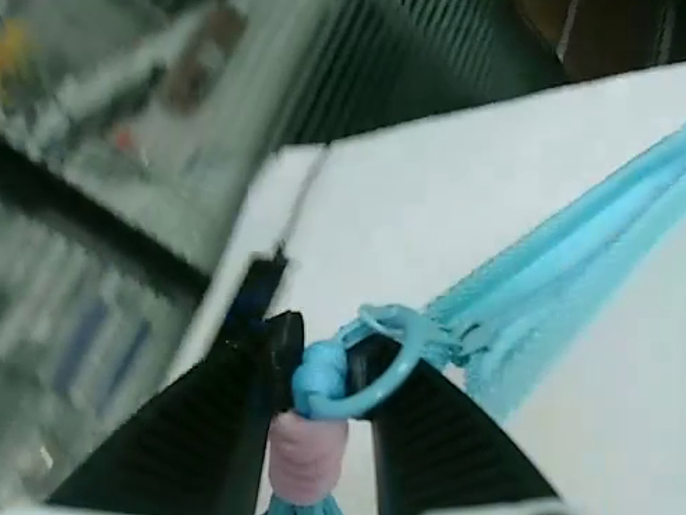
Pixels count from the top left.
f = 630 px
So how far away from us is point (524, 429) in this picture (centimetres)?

Close to 38.9 centimetres.

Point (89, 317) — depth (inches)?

Point (89, 317) sits about 28.4 inches away.

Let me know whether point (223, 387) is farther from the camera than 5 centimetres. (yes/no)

Yes

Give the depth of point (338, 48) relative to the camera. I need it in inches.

That's 39.9 inches.

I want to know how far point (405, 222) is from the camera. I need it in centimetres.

56.7 centimetres.

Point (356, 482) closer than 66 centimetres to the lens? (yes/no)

Yes

